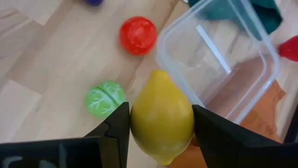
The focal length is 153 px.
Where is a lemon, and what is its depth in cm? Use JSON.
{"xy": [162, 116], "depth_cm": 8.5}
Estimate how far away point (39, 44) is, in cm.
20.0
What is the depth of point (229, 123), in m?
0.076
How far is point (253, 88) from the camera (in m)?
0.240
